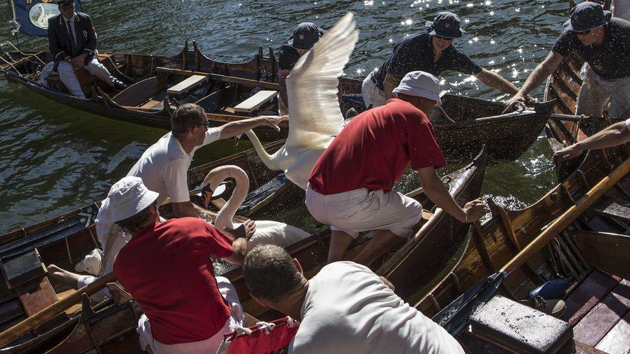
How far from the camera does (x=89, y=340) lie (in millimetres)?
4910

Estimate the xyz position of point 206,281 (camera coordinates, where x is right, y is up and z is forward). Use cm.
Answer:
(-78, -75, 414)

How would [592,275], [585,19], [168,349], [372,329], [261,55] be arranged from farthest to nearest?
[261,55], [585,19], [592,275], [168,349], [372,329]

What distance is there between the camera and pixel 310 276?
5.93 meters

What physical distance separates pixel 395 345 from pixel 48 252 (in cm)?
534

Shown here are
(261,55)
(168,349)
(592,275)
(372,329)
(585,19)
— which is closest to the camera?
(372,329)

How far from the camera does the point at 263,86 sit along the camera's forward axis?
11125 millimetres

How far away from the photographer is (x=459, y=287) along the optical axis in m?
5.41

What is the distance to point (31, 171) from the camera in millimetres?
11914

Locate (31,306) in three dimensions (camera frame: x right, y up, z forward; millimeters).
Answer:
(-2974, -1360, 6047)

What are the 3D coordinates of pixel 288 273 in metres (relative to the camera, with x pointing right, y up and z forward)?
(-0.15, -0.55, 3.29)

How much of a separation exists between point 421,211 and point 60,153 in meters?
9.31

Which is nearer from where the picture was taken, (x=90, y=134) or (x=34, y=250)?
(x=34, y=250)

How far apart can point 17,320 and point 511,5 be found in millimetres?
13808

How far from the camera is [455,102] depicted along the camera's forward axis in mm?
9086

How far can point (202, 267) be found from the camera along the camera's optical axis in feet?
13.6

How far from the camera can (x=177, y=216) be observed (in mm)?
6117

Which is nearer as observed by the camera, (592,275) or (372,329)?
(372,329)

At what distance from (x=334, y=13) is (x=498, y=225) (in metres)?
12.4

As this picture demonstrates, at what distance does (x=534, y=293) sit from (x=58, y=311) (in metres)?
4.32

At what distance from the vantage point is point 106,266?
18.9 ft

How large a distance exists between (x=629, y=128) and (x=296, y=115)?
3569mm

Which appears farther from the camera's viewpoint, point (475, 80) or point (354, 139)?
point (475, 80)
